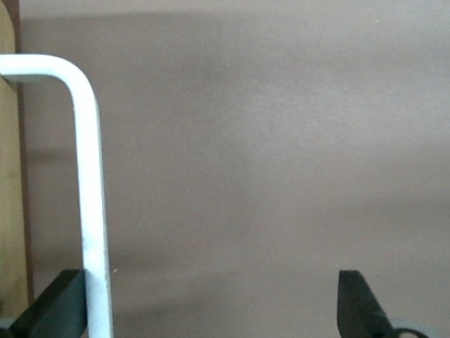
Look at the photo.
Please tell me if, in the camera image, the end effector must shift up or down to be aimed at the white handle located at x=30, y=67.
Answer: Up.
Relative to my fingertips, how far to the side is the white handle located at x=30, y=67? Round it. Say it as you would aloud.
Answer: Left by six centimetres.
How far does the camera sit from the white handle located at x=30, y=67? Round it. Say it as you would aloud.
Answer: Fourteen centimetres.
